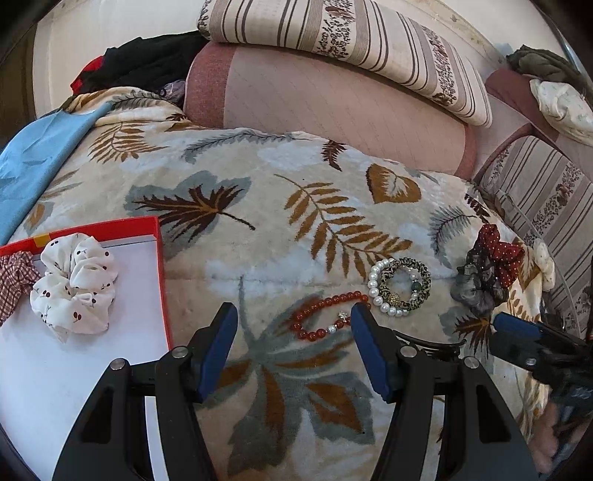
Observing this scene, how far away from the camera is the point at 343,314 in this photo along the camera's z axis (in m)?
0.188

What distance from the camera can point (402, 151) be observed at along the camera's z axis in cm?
46.8

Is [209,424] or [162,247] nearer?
[209,424]

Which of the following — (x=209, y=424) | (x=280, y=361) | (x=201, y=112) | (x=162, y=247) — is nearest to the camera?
(x=209, y=424)

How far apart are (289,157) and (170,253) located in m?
0.235

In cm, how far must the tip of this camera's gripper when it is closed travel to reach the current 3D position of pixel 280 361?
5.3

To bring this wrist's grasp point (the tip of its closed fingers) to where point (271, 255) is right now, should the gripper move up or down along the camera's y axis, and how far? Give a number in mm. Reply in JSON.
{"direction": "up", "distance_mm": 28}

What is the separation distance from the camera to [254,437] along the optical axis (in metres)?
0.110

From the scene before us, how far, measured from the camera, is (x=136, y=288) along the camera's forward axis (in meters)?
0.147

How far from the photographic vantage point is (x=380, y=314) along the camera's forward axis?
0.198m

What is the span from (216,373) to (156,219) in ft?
0.462

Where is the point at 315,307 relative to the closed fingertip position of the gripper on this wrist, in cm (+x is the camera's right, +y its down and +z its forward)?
(1.8, 1.5, 5.6)

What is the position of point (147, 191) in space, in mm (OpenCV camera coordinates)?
(-172, -66, 219)

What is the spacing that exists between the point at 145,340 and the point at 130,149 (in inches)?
11.86

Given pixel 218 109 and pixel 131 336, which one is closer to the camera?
pixel 131 336

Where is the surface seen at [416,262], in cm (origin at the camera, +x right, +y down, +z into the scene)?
(13.0, 1.6, 22.1)

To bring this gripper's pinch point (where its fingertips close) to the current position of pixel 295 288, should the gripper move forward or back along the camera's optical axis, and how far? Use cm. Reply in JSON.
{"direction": "forward", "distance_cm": 6.3}

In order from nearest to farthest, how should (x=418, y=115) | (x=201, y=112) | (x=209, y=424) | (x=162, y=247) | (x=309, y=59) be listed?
(x=209, y=424)
(x=162, y=247)
(x=309, y=59)
(x=201, y=112)
(x=418, y=115)

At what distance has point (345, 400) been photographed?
0.141m

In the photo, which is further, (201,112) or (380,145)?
(380,145)

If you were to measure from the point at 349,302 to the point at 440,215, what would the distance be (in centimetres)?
27.9

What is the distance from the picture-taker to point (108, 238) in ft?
0.509

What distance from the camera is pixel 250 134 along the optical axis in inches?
14.27

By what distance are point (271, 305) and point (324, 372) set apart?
0.223 ft

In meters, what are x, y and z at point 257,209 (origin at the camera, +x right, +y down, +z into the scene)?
(-0.040, -0.041, 0.241)

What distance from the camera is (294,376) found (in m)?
0.146

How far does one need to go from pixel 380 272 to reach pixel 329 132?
34.2 centimetres
